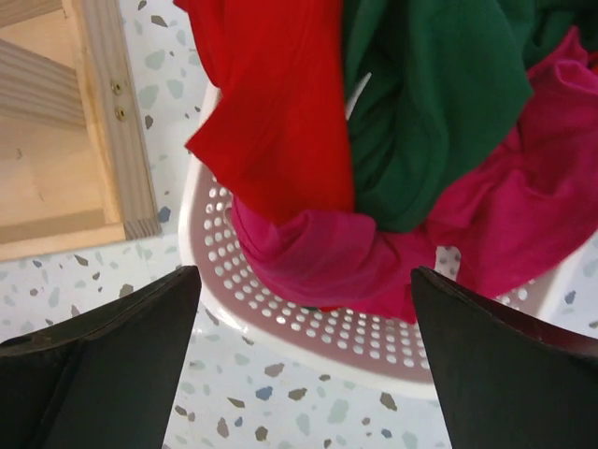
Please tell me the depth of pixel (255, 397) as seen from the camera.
I'd say 35.0 centimeters.

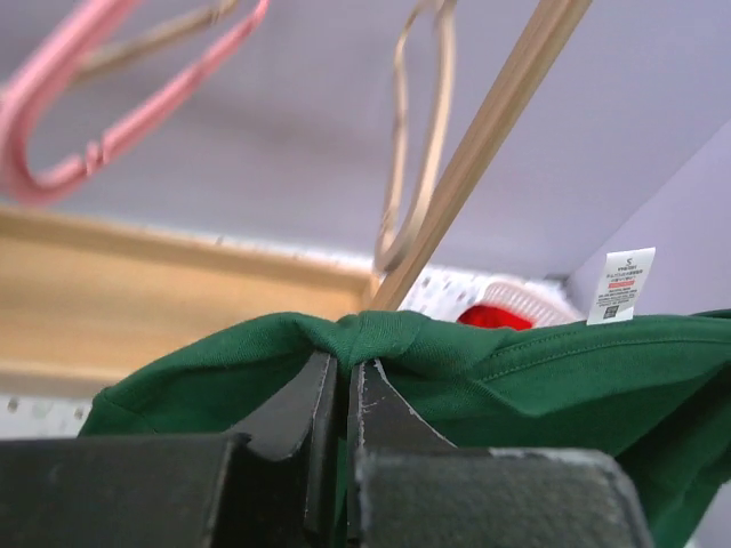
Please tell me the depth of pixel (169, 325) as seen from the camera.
I'd say 60.6 centimeters.

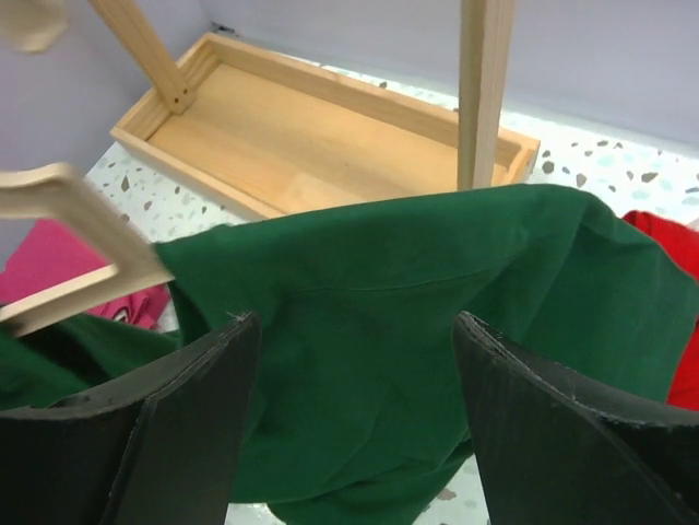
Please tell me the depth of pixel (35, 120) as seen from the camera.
I'd say 63.2 centimeters.

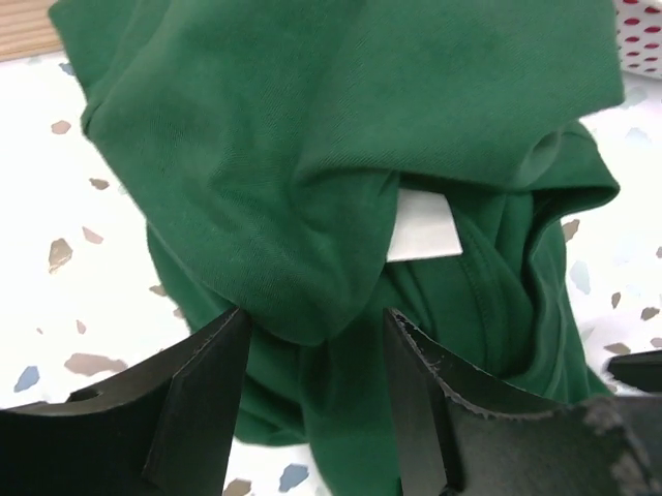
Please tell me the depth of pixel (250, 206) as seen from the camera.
I'd say 12.8 centimeters.

